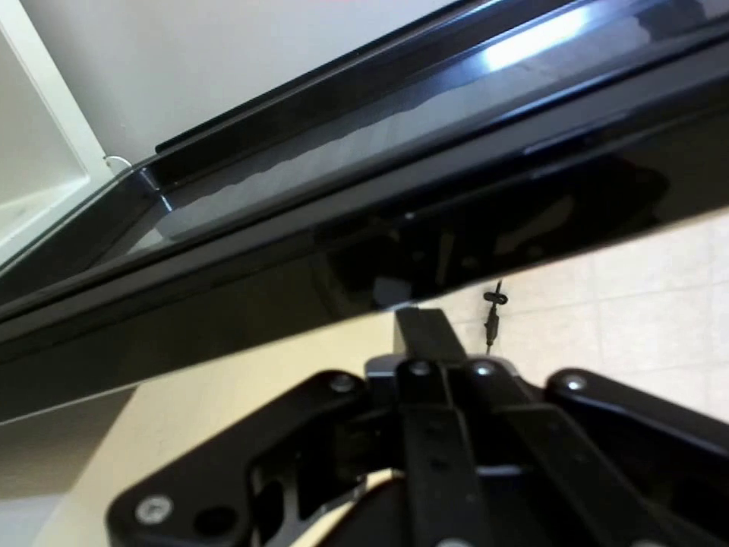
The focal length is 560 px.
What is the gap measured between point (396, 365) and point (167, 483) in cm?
6.0

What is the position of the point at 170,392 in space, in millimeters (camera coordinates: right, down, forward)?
(-109, 67, 306)

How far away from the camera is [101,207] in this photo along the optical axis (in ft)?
1.20

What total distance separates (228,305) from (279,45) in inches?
12.22

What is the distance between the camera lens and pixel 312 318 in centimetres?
16.7

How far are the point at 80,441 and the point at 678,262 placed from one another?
128.7 cm

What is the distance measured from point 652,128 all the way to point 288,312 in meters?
0.10

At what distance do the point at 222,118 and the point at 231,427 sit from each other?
0.37 metres

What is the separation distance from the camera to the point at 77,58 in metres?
0.44

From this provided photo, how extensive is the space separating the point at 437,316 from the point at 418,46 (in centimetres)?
24.6

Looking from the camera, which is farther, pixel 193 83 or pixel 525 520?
pixel 193 83

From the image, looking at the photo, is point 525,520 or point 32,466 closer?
point 525,520

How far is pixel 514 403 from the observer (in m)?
0.11

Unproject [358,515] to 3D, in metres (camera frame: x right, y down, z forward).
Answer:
(-0.001, 0.038, 0.087)

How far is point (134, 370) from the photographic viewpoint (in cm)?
18.3

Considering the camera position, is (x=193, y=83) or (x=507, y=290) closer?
(x=193, y=83)

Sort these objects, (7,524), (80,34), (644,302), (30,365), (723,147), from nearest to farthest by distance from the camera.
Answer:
(723,147), (30,365), (7,524), (80,34), (644,302)

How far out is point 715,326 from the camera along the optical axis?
1320mm

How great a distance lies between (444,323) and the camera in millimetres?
157

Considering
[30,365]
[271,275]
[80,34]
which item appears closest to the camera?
[271,275]

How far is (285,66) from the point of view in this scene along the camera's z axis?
0.42 meters

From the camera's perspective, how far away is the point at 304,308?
165 mm

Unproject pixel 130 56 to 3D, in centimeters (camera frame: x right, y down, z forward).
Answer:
(-18.6, -17.3, 43.3)
